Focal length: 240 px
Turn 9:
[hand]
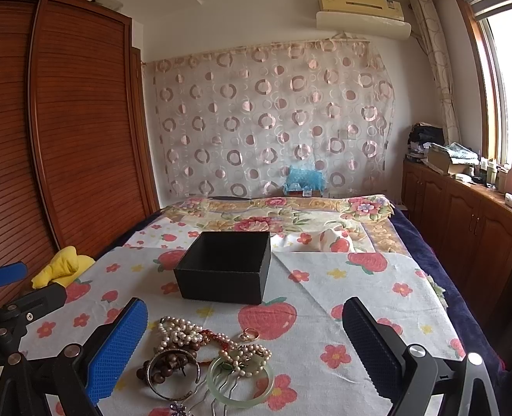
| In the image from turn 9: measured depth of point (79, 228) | 0.86 metres |
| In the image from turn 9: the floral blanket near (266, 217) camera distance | 1.36 metres |
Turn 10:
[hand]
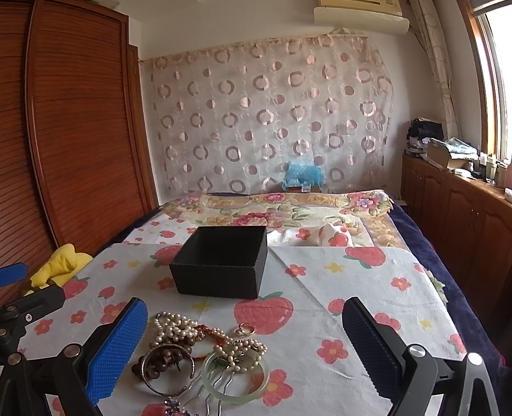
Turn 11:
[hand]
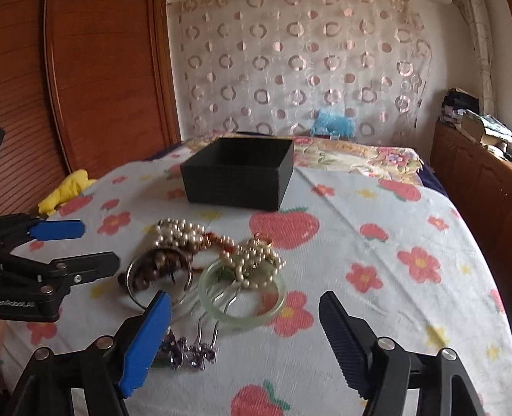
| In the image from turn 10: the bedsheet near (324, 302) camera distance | 0.30 metres |
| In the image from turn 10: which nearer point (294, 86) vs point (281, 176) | point (294, 86) |
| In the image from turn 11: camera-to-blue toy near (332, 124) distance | 1.92 metres |
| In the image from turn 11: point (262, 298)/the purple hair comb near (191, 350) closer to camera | the purple hair comb near (191, 350) |
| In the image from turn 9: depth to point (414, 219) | 1.75 metres |
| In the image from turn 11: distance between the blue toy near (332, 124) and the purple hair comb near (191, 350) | 2.09 metres |
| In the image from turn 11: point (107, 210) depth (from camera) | 0.32 metres |
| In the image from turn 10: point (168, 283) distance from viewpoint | 0.36 metres |
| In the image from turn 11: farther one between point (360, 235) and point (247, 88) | point (247, 88) |
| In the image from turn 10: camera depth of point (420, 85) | 1.64 metres |
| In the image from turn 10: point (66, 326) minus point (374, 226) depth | -0.83 metres |
